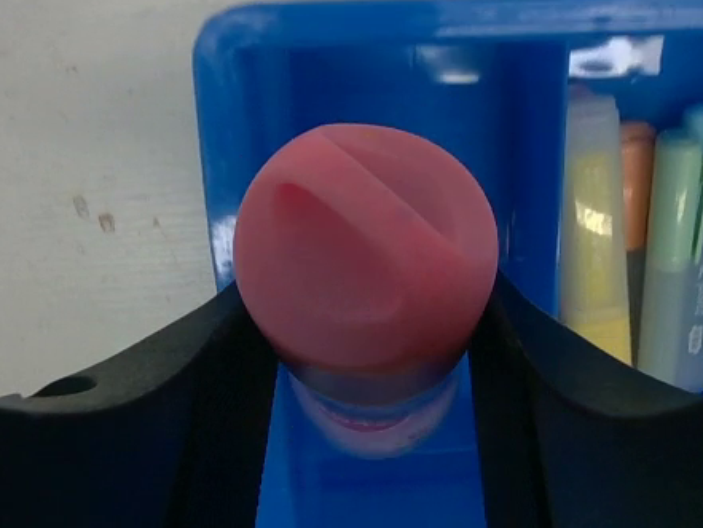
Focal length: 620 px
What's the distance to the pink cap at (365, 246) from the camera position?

~3.8in

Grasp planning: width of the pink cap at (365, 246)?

~1.7in

